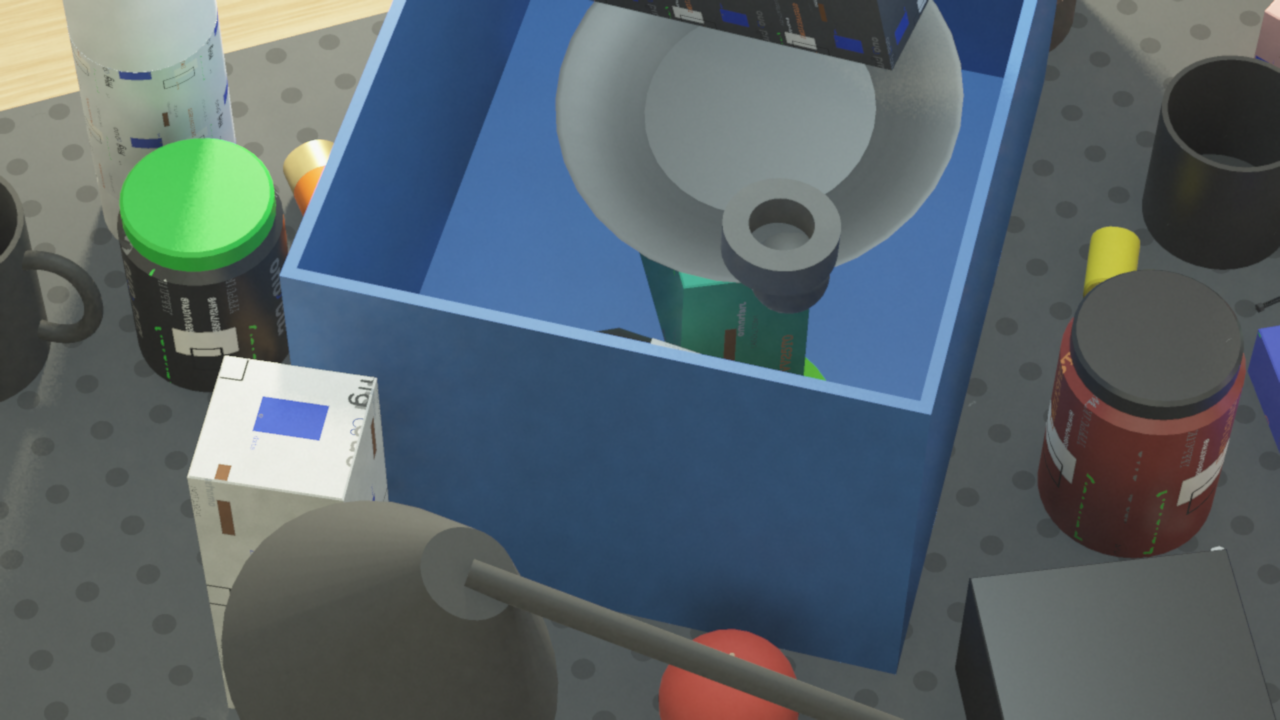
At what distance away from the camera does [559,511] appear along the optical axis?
1603 mm

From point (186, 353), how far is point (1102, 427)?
467 mm

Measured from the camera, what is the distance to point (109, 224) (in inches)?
70.80

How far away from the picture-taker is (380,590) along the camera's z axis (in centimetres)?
131.1

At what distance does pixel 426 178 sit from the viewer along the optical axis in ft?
5.692

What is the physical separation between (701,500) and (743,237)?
129mm

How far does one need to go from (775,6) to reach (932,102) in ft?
0.321

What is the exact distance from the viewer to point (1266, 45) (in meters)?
1.825

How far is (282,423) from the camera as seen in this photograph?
148.5 centimetres

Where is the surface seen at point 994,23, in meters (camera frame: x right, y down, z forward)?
(0.195, -0.185, 1.837)

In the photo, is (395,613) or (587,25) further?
(587,25)

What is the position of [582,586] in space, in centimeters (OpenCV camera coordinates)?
(-2.8, 11.2, 165.2)

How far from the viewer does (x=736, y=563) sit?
5.248 ft

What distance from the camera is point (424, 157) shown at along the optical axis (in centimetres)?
172.0

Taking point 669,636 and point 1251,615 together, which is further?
point 1251,615

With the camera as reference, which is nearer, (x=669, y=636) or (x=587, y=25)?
(x=669, y=636)

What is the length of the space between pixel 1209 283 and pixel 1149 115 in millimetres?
120
